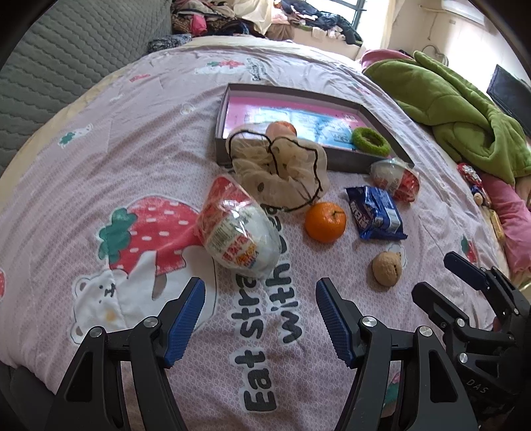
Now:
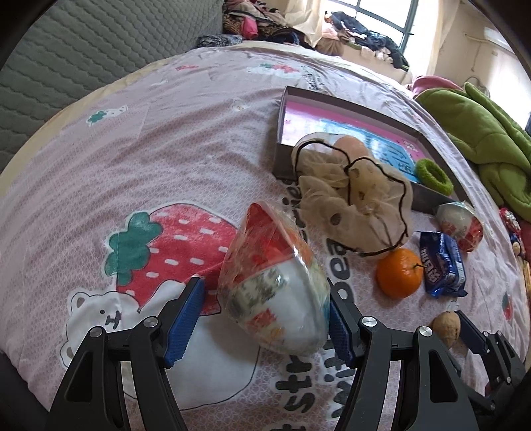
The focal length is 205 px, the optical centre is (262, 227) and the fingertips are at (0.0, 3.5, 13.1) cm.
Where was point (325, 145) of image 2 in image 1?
[250, 133]
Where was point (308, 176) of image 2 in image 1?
[239, 159]
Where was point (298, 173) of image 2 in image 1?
[232, 158]
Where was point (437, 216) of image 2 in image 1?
[371, 174]
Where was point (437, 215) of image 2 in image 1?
[371, 174]
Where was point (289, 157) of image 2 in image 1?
[224, 147]
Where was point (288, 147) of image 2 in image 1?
[223, 140]
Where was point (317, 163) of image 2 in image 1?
[245, 148]
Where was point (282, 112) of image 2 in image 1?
[224, 109]
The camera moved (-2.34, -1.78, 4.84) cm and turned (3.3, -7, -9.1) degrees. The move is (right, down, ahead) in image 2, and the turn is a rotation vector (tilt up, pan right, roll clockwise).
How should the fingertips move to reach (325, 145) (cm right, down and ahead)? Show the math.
Same point in image 1: (250, 133)
Lens distortion: too large to triangulate
Estimated depth: about 14.5 cm
Right of the camera: about 4.9 cm
Down from the camera: about -6.4 cm
From the fingertips = (right, down, depth) - fingertips = (4.9, -6.4, 14.5) - (0.0, 3.5, 13.1) = (4.9, -9.9, 1.4) cm
Between the fingers? no
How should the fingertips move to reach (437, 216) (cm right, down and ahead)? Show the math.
Same point in image 1: (371, 174)
Lens distortion: too large to triangulate
Estimated depth: about 17.8 cm
Right of the camera: about 21.0 cm
Down from the camera: about -1.3 cm
From the fingertips = (right, down, depth) - fingertips = (21.0, -1.3, 17.8) - (0.0, 3.5, 13.1) = (21.0, -4.8, 4.7) cm
Between the fingers? no
